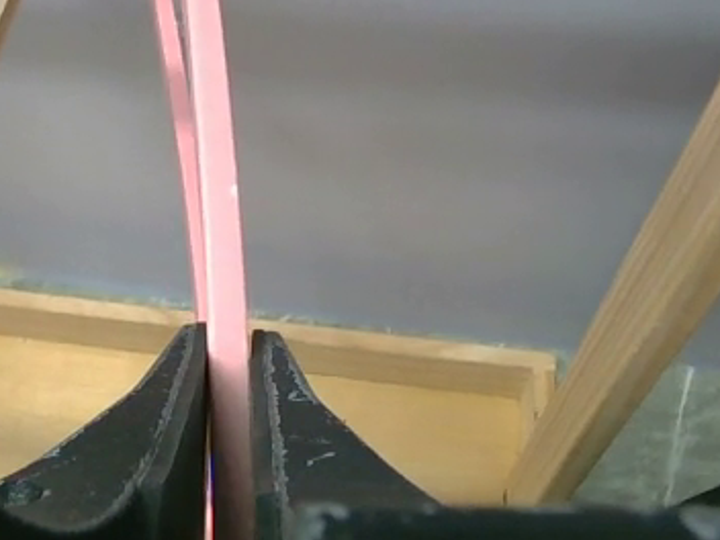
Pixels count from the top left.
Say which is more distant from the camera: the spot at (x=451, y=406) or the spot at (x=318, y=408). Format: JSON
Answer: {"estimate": "spot at (x=451, y=406)"}
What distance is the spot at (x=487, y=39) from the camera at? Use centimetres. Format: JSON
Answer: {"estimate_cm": 46.0}
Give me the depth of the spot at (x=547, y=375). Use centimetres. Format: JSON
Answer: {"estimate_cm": 60.5}
